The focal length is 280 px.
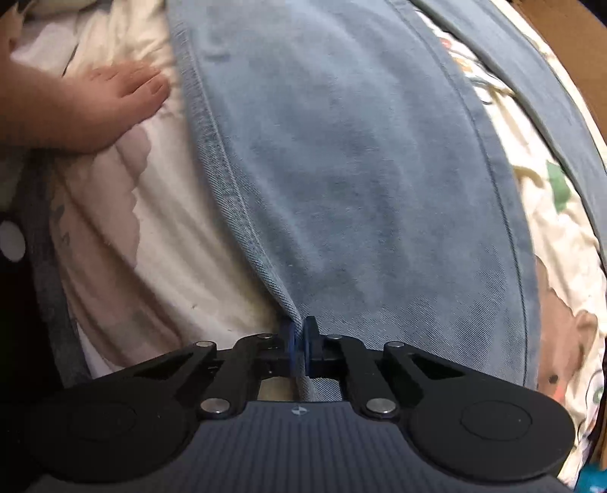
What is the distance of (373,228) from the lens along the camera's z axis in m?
0.18

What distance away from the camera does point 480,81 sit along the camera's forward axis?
19.9cm

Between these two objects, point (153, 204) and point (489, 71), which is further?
point (489, 71)

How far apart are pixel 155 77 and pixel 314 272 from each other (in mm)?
199

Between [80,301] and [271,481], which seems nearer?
[271,481]

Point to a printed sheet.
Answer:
[549,227]

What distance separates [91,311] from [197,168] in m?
0.12

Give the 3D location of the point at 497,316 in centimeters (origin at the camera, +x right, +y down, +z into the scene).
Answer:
(15.7, 3.9, 18.0)

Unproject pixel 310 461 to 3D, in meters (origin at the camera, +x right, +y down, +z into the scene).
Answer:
(0.002, 0.036, 0.043)

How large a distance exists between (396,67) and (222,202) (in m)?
0.18

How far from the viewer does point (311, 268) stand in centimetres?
17.3

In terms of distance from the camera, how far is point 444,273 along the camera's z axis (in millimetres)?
179

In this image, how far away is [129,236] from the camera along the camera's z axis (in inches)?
6.16

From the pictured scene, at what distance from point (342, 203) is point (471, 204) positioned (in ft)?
0.34

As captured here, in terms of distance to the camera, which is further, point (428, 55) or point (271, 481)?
point (428, 55)

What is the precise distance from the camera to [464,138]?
0.18 metres

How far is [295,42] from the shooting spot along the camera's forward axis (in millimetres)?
172

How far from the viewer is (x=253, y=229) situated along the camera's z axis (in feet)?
0.55

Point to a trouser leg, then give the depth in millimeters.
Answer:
(360, 170), 176 millimeters
